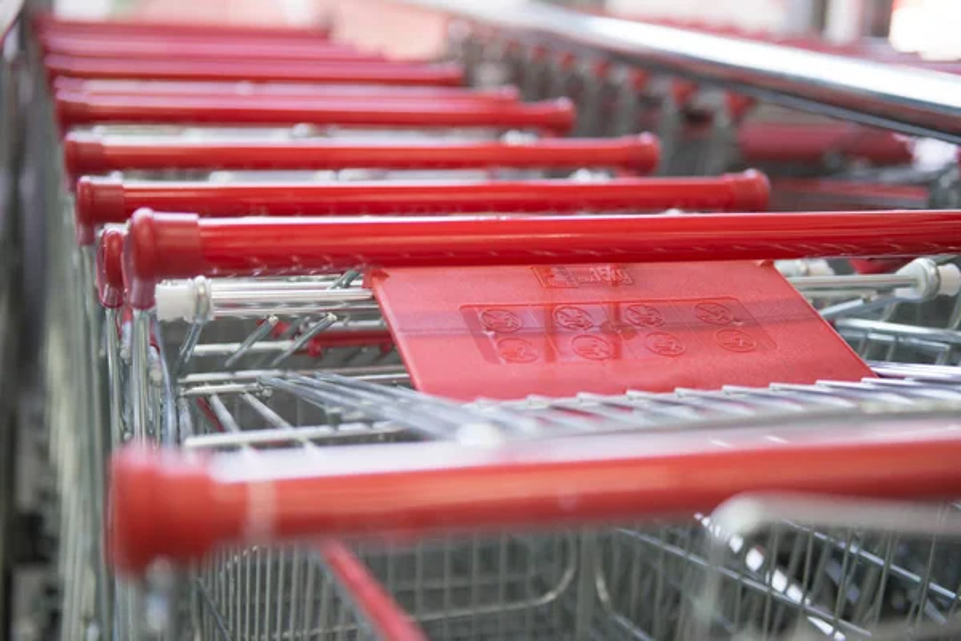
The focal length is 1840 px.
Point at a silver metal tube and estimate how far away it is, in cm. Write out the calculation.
Pixel: (140, 374)
Edges: (140, 310), (140, 441)
Span in the image = 441 - 310 = 131 px
Actual span ≈ 7.8 cm
Distance from the camera = focal length * actual span / span in the image = 1840 * 7.8 / 131 = 109.6 cm
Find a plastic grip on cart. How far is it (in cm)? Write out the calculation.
Pixel: (412, 199)
Edges: (76, 204), (763, 194)
Span in the image = sqrt((763 - 76)^2 + (204 - 194)^2) = 687 px
Actual span ≈ 48.2 cm
Distance from the camera = focal length * actual span / span in the image = 1840 * 48.2 / 687 = 129.1 cm
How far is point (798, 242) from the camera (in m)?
1.158
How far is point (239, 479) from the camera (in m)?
0.872
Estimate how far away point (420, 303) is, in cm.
114.4
